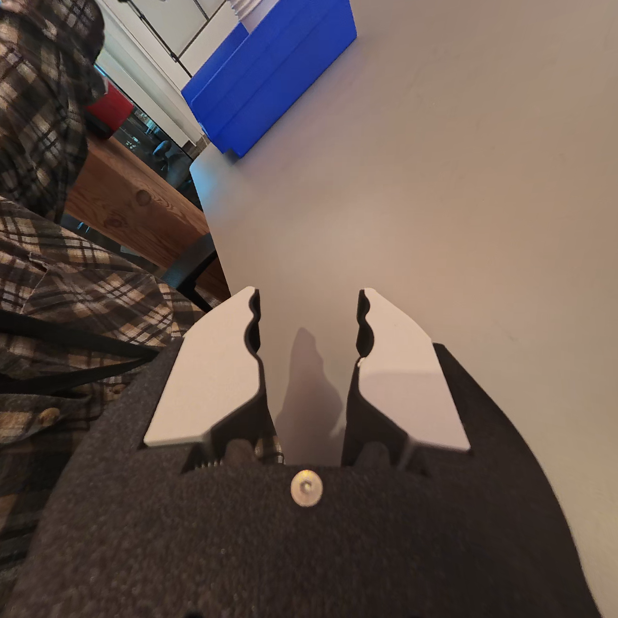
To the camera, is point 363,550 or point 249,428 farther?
point 249,428

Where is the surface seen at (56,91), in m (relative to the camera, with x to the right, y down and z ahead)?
(-0.323, -0.278, 0.332)

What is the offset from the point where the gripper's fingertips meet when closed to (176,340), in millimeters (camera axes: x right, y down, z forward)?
(-46, 20, -54)

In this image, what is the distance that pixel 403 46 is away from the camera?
322 millimetres

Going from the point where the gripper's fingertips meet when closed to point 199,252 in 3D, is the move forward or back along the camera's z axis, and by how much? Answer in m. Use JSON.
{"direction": "forward", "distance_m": 0.356}

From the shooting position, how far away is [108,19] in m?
3.04

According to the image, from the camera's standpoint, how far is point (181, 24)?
136.22 inches

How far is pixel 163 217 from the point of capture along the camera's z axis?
0.69 metres

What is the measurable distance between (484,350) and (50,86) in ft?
1.80

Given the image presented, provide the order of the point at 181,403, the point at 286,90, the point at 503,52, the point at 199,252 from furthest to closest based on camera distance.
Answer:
1. the point at 199,252
2. the point at 286,90
3. the point at 503,52
4. the point at 181,403

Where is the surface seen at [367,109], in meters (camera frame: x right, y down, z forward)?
(0.068, -0.232, 0.301)

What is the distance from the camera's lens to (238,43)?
0.50 m

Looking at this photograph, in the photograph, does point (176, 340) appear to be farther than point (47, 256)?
No

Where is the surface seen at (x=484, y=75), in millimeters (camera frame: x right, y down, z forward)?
(151, -201, 222)

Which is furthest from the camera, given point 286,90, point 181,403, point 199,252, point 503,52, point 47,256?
point 199,252

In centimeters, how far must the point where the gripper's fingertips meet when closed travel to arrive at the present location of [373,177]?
16.4

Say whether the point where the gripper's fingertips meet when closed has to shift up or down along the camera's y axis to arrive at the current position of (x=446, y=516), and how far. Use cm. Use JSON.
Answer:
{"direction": "down", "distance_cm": 4.6}

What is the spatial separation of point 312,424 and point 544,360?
0.13m

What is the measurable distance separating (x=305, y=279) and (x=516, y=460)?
192 millimetres

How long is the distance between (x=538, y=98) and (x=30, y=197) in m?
0.53

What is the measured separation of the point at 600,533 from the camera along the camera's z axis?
0.301 feet

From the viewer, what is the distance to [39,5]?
1.042 ft

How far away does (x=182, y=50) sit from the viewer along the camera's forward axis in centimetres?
360.0

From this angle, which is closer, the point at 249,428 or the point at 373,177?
the point at 249,428

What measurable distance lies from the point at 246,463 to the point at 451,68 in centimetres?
36.2

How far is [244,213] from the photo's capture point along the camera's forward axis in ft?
1.17

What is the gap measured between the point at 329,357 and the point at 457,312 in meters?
0.09
